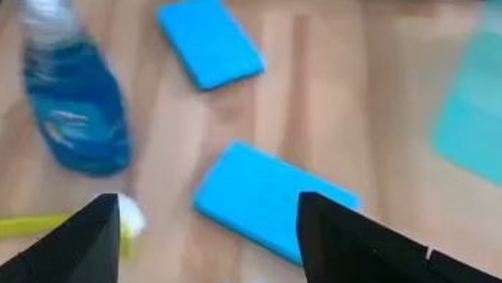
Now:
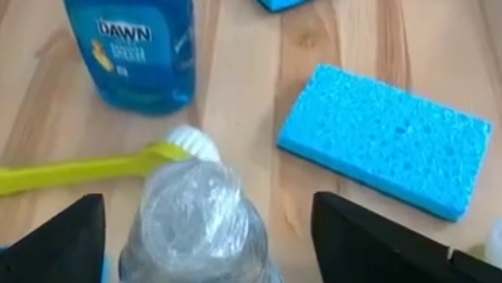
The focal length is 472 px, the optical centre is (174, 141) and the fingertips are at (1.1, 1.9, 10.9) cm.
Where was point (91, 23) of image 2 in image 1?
[45, 110]
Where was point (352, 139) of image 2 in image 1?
[250, 205]
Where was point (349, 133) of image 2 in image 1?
[249, 200]
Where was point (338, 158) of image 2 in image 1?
[238, 221]
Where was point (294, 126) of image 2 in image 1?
[207, 192]
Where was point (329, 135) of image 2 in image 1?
[233, 201]
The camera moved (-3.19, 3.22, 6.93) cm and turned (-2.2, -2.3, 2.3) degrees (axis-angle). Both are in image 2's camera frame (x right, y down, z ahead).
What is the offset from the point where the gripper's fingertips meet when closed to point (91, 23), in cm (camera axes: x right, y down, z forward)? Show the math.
Same point in image 1: (45, 110)
Lens distortion: small
With the camera's turn undone = (45, 110) rotated by (2.2, 2.3, -2.3) degrees = (63, 97)
Parallax in y = 97 - 23 = 74 px
Pixels from centre = 97 - 141 = -44 px
Depth = (focal length * move down - pixels from centre * move ahead) / parallax = (472 * 3.22 - (-44) * 6.93) / 74 = (1519.84 - (-304.92)) / 74 = 1824.76 / 74 = 24.7 cm
Right of the camera = (x - centre x) * depth / focal length = (91 - 174) * 24.7 / 472 = -4.3 cm
Down from the camera = (y - centre y) * depth / focal length = (23 - 141) * 24.7 / 472 = -6.2 cm
From the fingertips = (right, down, depth) - fingertips = (-4.3, -6.2, 24.7) - (1.1, 1.9, 10.9) = (-5.4, -8.1, 13.8) cm
Between the fingers? no
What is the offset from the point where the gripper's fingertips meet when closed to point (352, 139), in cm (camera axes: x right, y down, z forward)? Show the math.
Same point in image 1: (250, 205)
Lens distortion: small
With the camera's turn undone = (250, 205) rotated by (2.2, 2.3, -2.3) degrees = (271, 184)
Parallax in x = 271 - 352 = -81 px
Pixels from centre = 271 - 174 = 97 px
Depth = (focal length * move right - pixels from centre * move ahead) / parallax = (472 * (-3.19) - 97 * 6.93) / (-81) = (-1505.68 - 672.21) / (-81) = -2177.89 / (-81) = 26.9 cm
Right of the camera = (x - centre x) * depth / focal length = (352 - 174) * 26.9 / 472 = 10.1 cm
Down from the camera = (y - centre y) * depth / focal length = (139 - 141) * 26.9 / 472 = -0.1 cm
From the fingertips = (right, down, depth) - fingertips = (10.1, -0.1, 26.9) - (1.1, 1.9, 10.9) = (9.0, -2.0, 16.0) cm
Between the fingers? no
